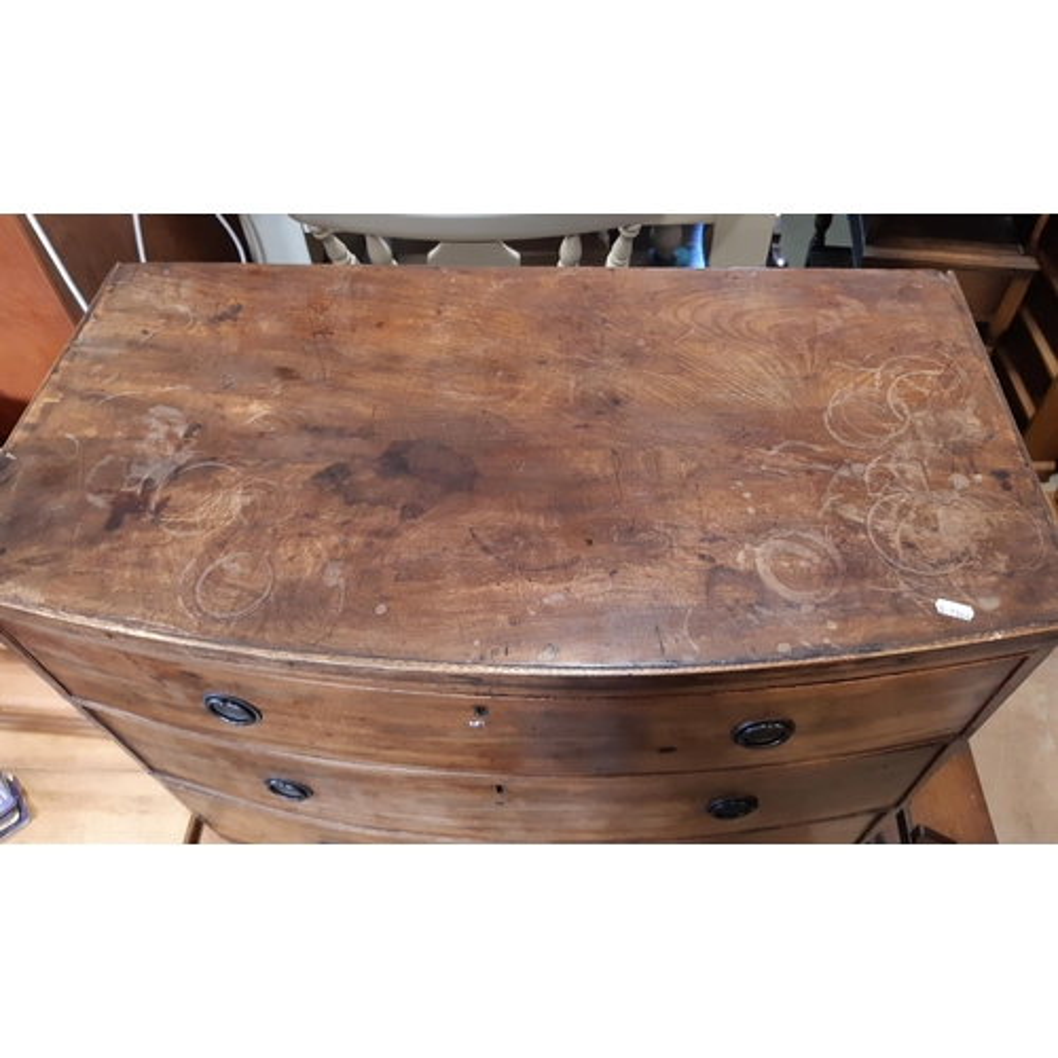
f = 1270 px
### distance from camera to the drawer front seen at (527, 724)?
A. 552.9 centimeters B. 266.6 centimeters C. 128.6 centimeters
C

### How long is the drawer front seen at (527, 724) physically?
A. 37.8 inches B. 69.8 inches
A

